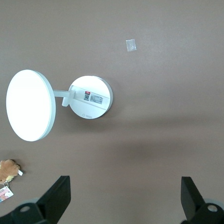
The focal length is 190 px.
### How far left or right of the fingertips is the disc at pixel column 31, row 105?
16.3 centimetres to the left

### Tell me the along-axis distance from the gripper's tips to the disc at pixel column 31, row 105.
14.2 centimetres

